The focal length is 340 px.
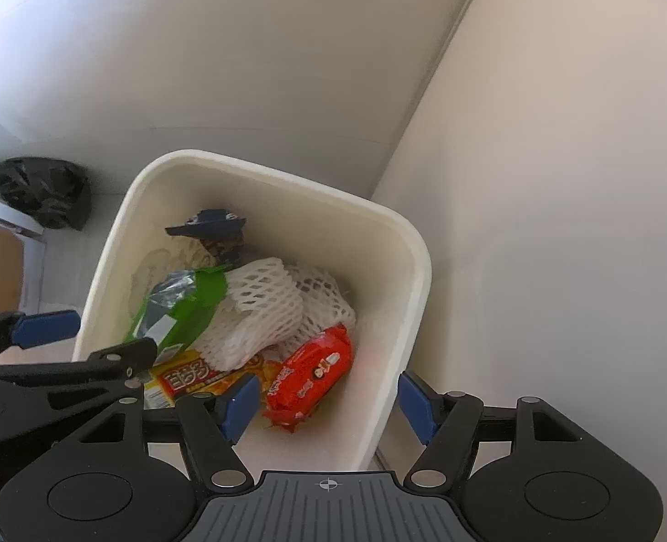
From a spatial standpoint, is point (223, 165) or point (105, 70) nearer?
point (223, 165)

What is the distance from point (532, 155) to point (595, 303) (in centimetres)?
7.9

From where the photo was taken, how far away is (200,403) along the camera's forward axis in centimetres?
8.2

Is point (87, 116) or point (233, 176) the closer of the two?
point (233, 176)

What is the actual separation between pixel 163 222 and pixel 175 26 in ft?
0.591

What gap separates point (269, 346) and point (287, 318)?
0.035 metres

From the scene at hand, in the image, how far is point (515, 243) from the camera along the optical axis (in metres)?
0.147

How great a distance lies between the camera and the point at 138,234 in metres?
0.218

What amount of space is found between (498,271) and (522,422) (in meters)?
0.106

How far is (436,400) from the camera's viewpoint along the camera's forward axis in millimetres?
89

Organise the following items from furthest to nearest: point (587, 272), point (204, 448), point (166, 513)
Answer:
1. point (587, 272)
2. point (204, 448)
3. point (166, 513)

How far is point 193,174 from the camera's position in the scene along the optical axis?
0.231 m

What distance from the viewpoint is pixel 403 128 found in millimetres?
356

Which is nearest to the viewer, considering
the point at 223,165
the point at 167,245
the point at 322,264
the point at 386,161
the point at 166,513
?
the point at 166,513

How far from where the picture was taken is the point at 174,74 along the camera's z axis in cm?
28.5

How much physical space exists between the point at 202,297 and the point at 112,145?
15.10 inches

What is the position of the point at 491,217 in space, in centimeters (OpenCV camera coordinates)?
(8.7, -3.1, 17.2)

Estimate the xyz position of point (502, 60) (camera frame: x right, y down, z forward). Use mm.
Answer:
(99, -126, 155)

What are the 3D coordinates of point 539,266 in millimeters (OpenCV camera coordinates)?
(87, -4, 127)

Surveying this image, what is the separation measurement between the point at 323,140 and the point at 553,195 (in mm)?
331

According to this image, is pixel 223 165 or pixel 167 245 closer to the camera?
pixel 223 165

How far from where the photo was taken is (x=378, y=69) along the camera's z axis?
273 mm

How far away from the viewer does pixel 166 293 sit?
0.766ft
